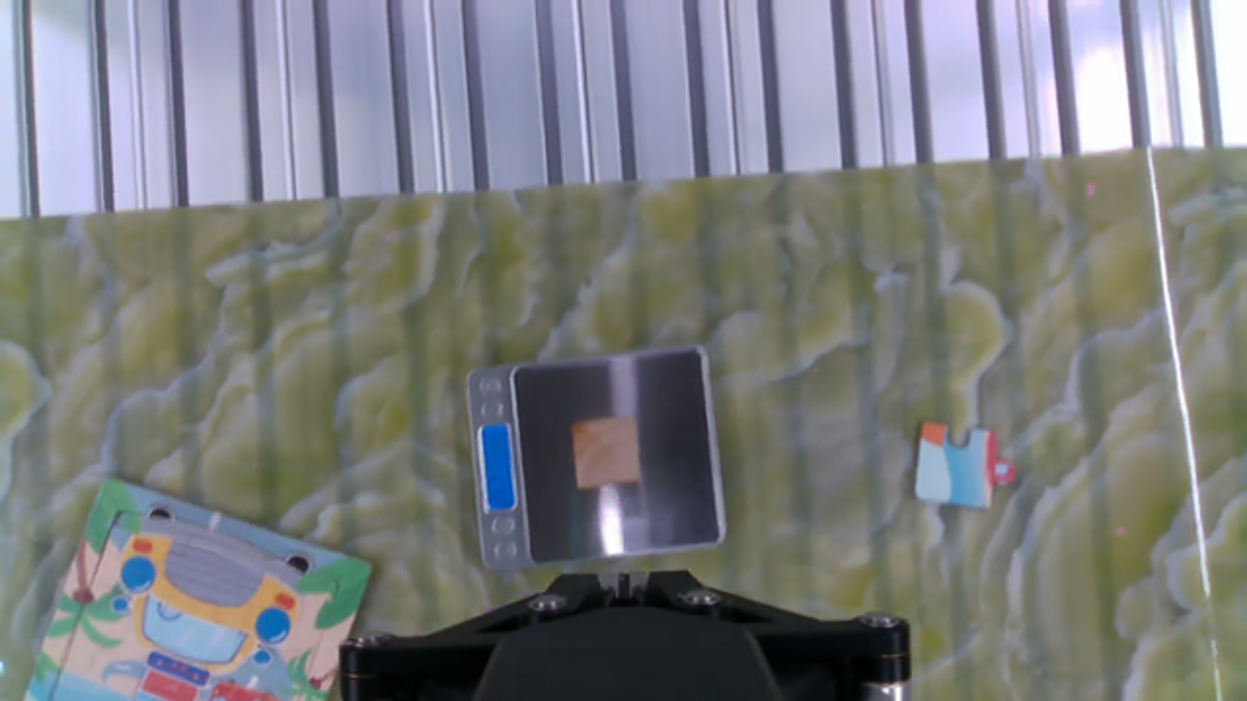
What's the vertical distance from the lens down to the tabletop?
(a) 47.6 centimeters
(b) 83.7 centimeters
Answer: a
